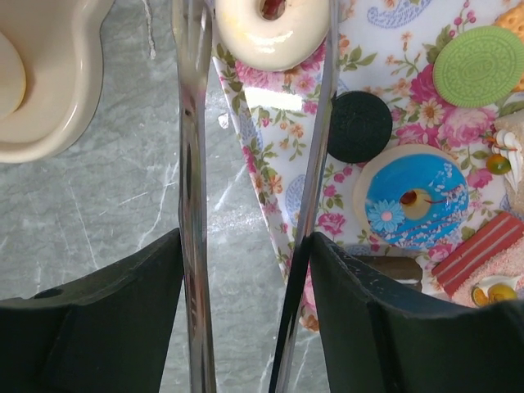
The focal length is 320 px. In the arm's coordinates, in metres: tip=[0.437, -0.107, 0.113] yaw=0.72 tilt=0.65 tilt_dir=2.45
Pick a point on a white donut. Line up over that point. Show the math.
White donut: pixel (268, 45)
Where the gripper would land: (268, 194)
Error right in the image: about 0.002 m
Error up in the image: about 0.094 m
Image right, in the arm's axes = (cos(yaw), sin(yaw)) = (cos(0.72), sin(0.72)) = (0.752, 0.659)
Image up, in the arm's axes = (-sin(yaw), cos(yaw)) = (-0.659, 0.752)
Move = error right * image right + error up * image up = 0.002 * (0.752, 0.659) + 0.094 * (-0.659, 0.752) = (-0.060, 0.072) m
Goal = tip + move = (0.437, -0.107) + (-0.060, 0.072) = (0.377, -0.035) m
Length of the move = sqrt((-0.060)^2 + 0.072^2) = 0.094 m
Lined up before the move (within 0.02 m)? 0.094 >= 0.02, so no
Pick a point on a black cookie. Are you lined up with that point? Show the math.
Black cookie: pixel (361, 128)
Where the gripper would land: (268, 194)
Error right in the image: about 0.061 m
Error up in the image: about 0.046 m
Image right, in the arm's axes = (cos(yaw), sin(yaw)) = (cos(0.72), sin(0.72)) = (0.752, 0.659)
Image up, in the arm's axes = (-sin(yaw), cos(yaw)) = (-0.659, 0.752)
Move = error right * image right + error up * image up = 0.061 * (0.752, 0.659) + 0.046 * (-0.659, 0.752) = (0.016, 0.075) m
Goal = tip + move = (0.437, -0.107) + (0.016, 0.075) = (0.453, -0.032) m
Length of the move = sqrt(0.016^2 + 0.075^2) = 0.077 m
Lined up (within 0.02 m)? 0.077 >= 0.02, so no
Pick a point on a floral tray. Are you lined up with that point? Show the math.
Floral tray: pixel (391, 38)
Where the gripper would land: (268, 194)
Error right in the image: about 0.076 m
Error up in the image: about 0.102 m
Image right, in the arm's axes = (cos(yaw), sin(yaw)) = (cos(0.72), sin(0.72)) = (0.752, 0.659)
Image up, in the arm's axes = (-sin(yaw), cos(yaw)) = (-0.659, 0.752)
Move = error right * image right + error up * image up = 0.076 * (0.752, 0.659) + 0.102 * (-0.659, 0.752) = (-0.010, 0.127) m
Goal = tip + move = (0.437, -0.107) + (-0.010, 0.127) = (0.427, 0.020) m
Length of the move = sqrt((-0.010)^2 + 0.127^2) = 0.127 m
Lined up (within 0.02 m)? 0.127 >= 0.02, so no
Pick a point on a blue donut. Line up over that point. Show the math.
Blue donut: pixel (437, 180)
Where the gripper would land: (268, 194)
Error right in the image: about 0.104 m
Error up in the image: about 0.018 m
Image right, in the arm's axes = (cos(yaw), sin(yaw)) = (cos(0.72), sin(0.72)) = (0.752, 0.659)
Image up, in the arm's axes = (-sin(yaw), cos(yaw)) = (-0.659, 0.752)
Move = error right * image right + error up * image up = 0.104 * (0.752, 0.659) + 0.018 * (-0.659, 0.752) = (0.066, 0.082) m
Goal = tip + move = (0.437, -0.107) + (0.066, 0.082) = (0.503, -0.025) m
Length of the move = sqrt(0.066^2 + 0.082^2) = 0.105 m
Lined up before the move (within 0.02 m)? 0.105 >= 0.02, so no
